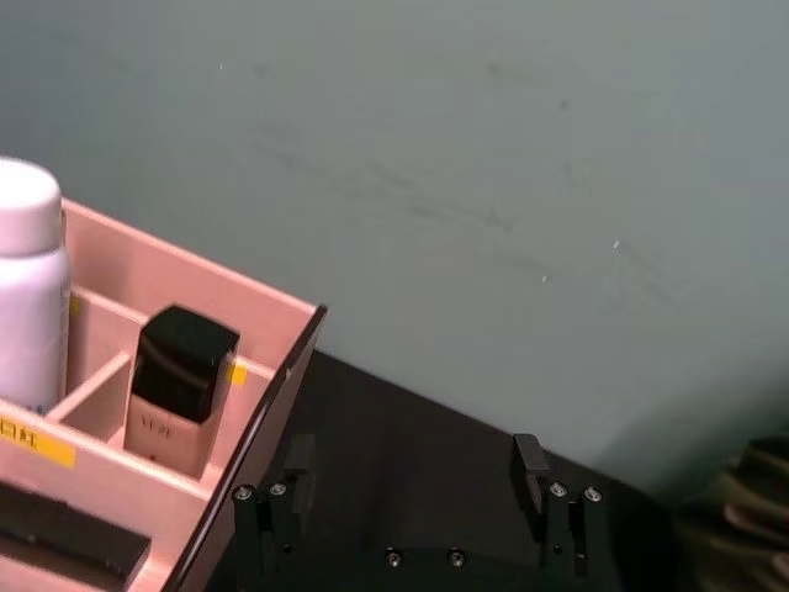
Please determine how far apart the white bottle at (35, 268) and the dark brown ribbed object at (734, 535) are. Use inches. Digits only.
17.1

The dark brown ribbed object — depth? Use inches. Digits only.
12.8

